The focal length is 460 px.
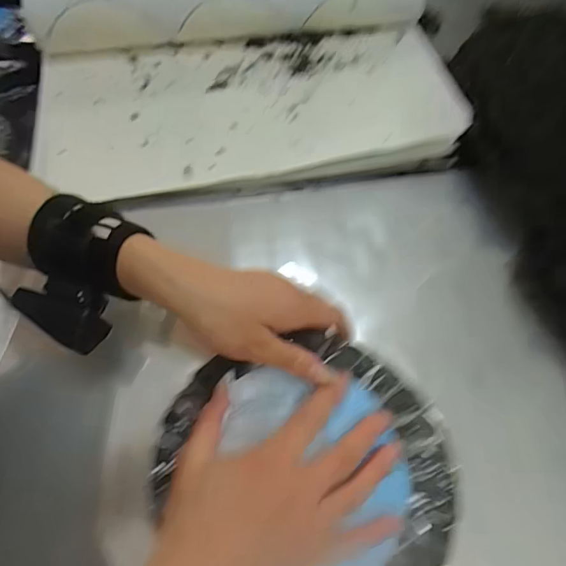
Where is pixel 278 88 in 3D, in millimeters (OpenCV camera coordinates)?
(-5, -217, 515)

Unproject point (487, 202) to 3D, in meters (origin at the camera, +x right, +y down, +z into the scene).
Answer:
(0.184, -0.073, 0.414)

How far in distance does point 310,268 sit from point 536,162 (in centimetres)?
21.5

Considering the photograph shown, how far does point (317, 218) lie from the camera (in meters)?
0.438

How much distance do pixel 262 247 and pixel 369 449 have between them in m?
0.210

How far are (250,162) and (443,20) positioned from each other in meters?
0.315

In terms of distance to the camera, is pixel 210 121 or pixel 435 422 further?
pixel 210 121

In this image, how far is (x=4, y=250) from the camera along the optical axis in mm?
350

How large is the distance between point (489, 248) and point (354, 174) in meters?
0.149

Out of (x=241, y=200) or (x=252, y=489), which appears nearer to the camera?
(x=252, y=489)

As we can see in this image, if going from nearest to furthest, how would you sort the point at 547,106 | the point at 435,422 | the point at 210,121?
1. the point at 435,422
2. the point at 547,106
3. the point at 210,121

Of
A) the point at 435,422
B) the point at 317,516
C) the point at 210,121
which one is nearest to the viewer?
the point at 317,516

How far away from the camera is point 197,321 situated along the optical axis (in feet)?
1.005

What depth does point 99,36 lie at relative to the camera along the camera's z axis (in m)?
0.518

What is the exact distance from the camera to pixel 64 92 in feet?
1.639

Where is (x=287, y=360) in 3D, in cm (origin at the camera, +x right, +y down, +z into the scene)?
(0.3, 5.3, 31.5)

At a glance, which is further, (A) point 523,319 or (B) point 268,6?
(B) point 268,6

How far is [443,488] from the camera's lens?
0.313 m

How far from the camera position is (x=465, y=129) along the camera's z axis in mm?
449

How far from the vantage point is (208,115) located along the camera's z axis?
19.31 inches

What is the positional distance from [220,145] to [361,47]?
0.675 feet

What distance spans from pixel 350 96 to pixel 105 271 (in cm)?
32.0

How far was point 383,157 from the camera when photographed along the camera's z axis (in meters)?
0.465
